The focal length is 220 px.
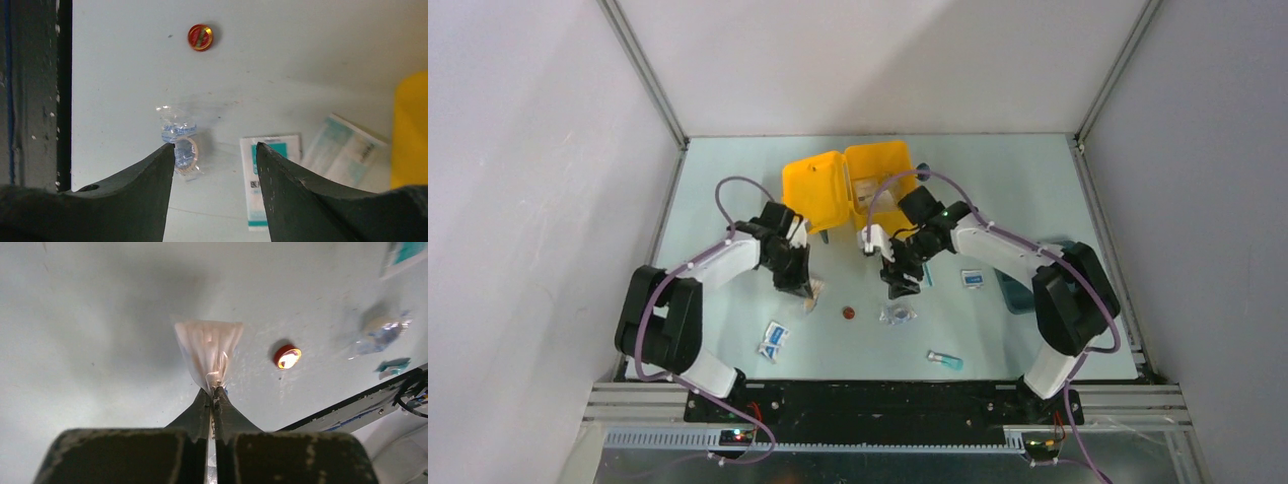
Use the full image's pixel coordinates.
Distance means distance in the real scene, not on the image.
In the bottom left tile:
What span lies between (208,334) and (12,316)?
100mm

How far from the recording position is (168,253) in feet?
0.387

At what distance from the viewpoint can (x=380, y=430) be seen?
0.522 metres

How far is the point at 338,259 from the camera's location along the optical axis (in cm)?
16.5

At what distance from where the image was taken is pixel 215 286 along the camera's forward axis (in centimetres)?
14.0

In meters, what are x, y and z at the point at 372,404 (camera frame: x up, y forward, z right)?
(-0.075, 0.388, 0.284)

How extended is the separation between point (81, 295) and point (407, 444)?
0.984 m

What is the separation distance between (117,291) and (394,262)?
22.6 centimetres

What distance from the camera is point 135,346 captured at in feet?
0.474

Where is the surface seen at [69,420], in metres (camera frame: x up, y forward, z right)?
(-0.043, 0.161, -0.109)

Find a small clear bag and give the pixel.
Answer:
(209, 345)

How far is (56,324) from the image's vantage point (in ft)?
0.388

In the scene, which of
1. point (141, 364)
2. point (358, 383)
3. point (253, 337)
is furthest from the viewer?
point (358, 383)

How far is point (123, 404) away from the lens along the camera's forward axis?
17.1 centimetres

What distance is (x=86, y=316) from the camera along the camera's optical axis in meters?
0.121

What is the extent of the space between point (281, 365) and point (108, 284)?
0.515 feet

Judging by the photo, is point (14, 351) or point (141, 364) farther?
point (141, 364)
